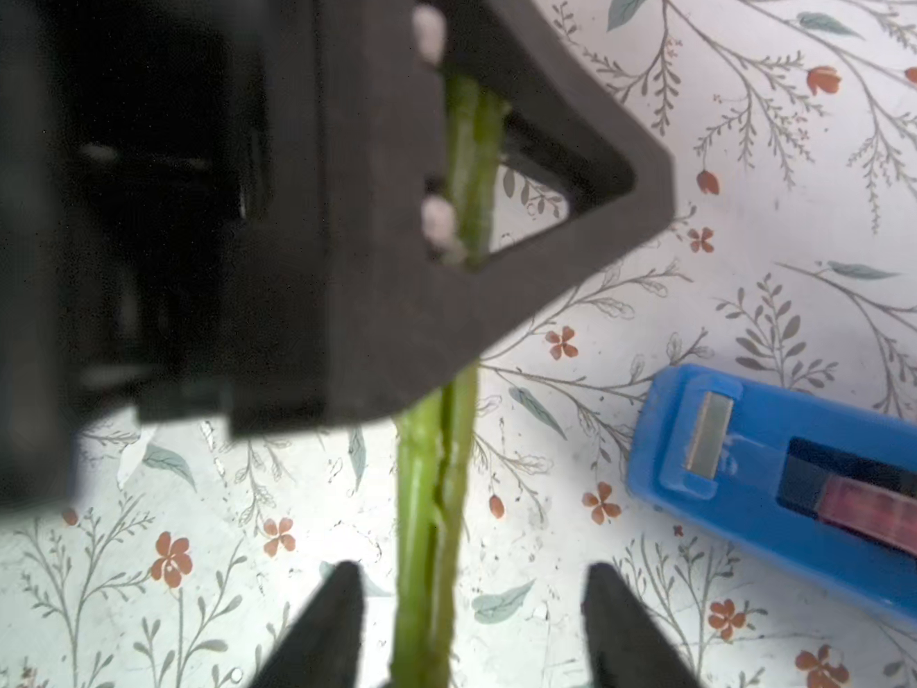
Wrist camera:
**Question:** After giving the photo a quarter turn to the left, is the gripper above or below the cutter at x=707, y=433?
**Answer:** below

**Question:** Nudge the cutter at x=707, y=433 a little leftward in the picture: are the reddish roll at x=893, y=525 and the cutter at x=707, y=433 then further apart or closer together?
**Answer:** further apart

**Question:** Where would you grab the reddish roll at x=893, y=525, its left or right side, to pull it out toward the nearest side edge of the image?
**Answer:** right

